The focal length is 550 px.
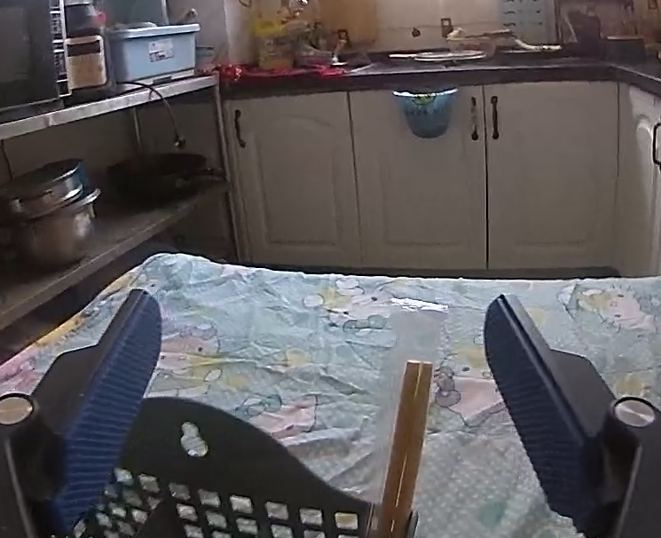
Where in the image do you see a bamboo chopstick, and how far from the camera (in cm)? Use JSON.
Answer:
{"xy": [404, 460], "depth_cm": 18.6}

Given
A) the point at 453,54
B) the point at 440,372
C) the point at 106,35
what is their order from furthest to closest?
1. the point at 453,54
2. the point at 106,35
3. the point at 440,372

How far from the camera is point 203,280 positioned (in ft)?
2.23

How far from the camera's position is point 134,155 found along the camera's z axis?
6.025 ft

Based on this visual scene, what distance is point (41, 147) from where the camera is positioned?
1.41m

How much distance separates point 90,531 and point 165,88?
134.8cm

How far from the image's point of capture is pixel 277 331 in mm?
556

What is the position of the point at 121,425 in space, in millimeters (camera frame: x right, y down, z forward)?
(-38, 30, 92)

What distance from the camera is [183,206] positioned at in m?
1.54

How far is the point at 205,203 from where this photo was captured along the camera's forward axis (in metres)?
1.73

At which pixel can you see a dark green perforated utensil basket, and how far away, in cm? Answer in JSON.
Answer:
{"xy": [240, 522], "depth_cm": 22.0}

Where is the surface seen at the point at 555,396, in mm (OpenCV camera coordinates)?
(37, 22, 84)

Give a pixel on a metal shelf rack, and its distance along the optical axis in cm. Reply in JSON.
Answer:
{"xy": [41, 117], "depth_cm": 96.4}

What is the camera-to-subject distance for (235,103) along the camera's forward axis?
1.70 m

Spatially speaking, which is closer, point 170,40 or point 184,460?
point 184,460

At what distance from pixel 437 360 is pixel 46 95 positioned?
943 mm

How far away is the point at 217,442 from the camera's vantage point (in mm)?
201

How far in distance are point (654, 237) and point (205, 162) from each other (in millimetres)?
1317

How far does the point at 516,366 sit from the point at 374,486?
0.917ft

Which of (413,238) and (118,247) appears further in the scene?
(413,238)
